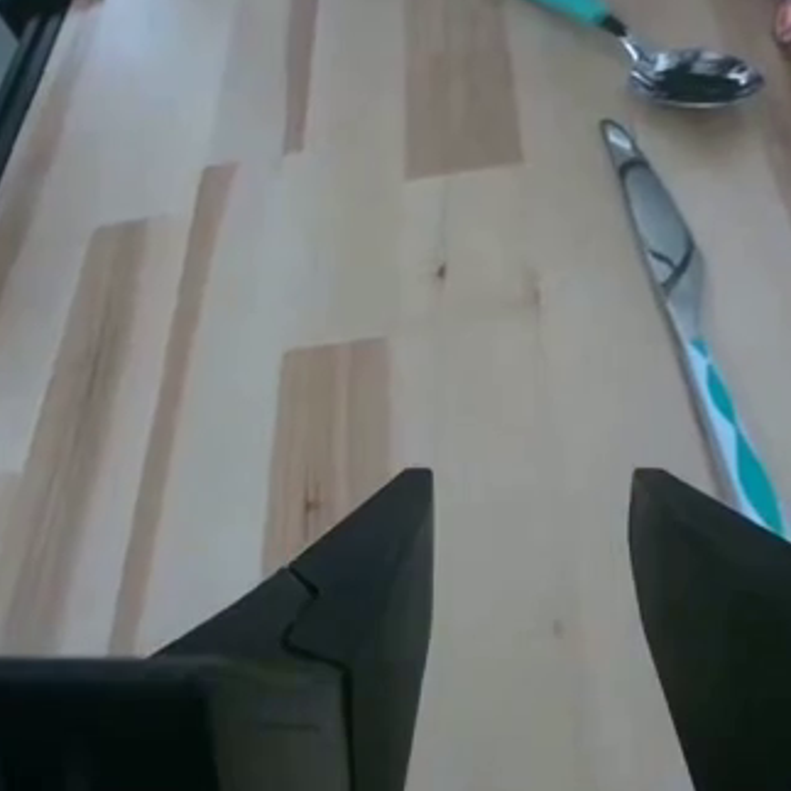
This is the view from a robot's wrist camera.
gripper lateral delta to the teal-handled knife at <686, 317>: right 6 centimetres
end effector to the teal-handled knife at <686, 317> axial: 14 centimetres
